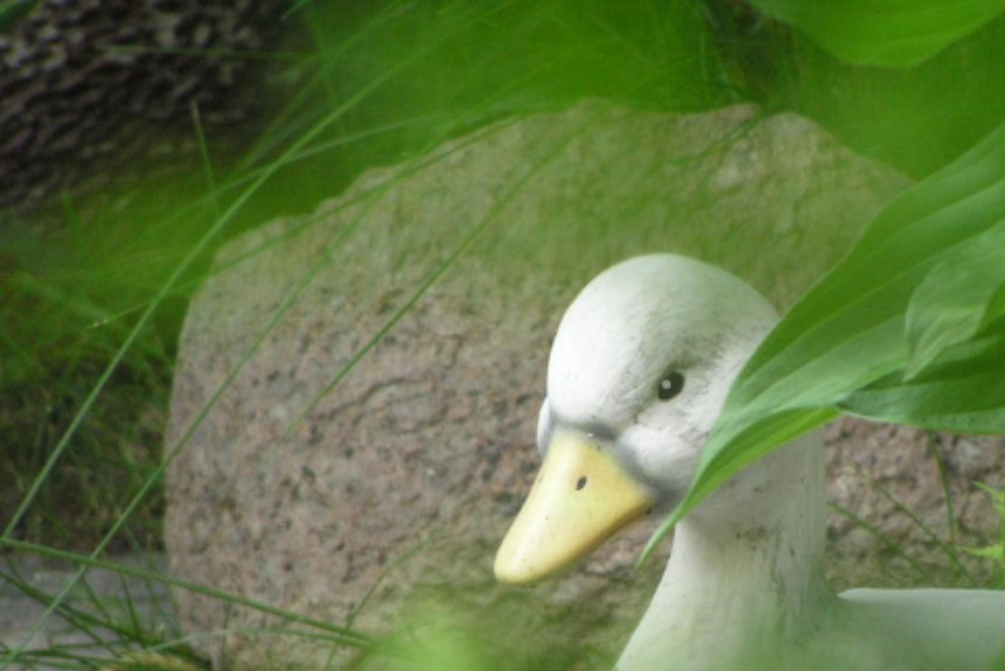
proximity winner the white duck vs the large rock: the white duck
